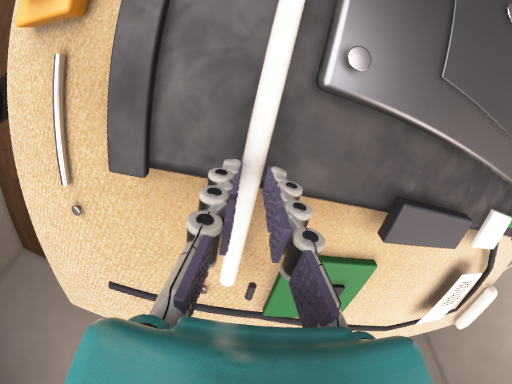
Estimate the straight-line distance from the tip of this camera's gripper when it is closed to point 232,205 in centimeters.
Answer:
4.4

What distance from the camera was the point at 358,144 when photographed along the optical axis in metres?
0.18

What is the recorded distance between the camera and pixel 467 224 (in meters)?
0.21

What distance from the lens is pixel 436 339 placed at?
136.8 cm

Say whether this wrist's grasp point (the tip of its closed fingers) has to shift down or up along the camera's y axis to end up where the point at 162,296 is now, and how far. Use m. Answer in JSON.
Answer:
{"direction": "down", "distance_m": 0.034}

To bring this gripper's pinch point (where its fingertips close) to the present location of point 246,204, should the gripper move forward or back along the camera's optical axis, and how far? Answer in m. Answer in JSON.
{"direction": "forward", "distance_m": 0.040}

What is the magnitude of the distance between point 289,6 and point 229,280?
0.838 feet

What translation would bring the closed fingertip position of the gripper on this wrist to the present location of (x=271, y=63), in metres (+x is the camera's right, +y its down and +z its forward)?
(0.012, -0.085, -0.011)

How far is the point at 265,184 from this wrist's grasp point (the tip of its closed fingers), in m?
0.02

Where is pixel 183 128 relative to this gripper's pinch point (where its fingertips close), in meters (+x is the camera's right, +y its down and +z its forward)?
(-0.057, -0.050, 0.026)

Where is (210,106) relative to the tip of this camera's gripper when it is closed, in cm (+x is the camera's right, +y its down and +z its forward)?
(-3.3, -6.5, 1.8)

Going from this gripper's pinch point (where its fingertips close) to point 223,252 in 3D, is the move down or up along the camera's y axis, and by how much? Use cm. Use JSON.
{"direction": "down", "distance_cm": 3.0}

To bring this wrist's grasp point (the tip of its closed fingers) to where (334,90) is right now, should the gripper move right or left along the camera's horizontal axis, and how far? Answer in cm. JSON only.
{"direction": "right", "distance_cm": 5.7}

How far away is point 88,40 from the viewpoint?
155 mm

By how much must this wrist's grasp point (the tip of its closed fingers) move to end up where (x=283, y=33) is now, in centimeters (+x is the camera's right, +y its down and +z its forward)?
(2.0, -10.4, -2.3)

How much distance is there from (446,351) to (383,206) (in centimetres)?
233.3

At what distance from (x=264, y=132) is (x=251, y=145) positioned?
14 mm

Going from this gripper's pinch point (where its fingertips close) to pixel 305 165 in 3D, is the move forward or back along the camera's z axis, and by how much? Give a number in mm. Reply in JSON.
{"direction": "forward", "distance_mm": 43}

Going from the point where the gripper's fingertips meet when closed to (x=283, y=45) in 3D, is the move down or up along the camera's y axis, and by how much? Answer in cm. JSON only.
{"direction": "up", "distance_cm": 9.6}

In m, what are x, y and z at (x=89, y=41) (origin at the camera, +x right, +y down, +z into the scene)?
(-0.171, -0.154, 0.156)
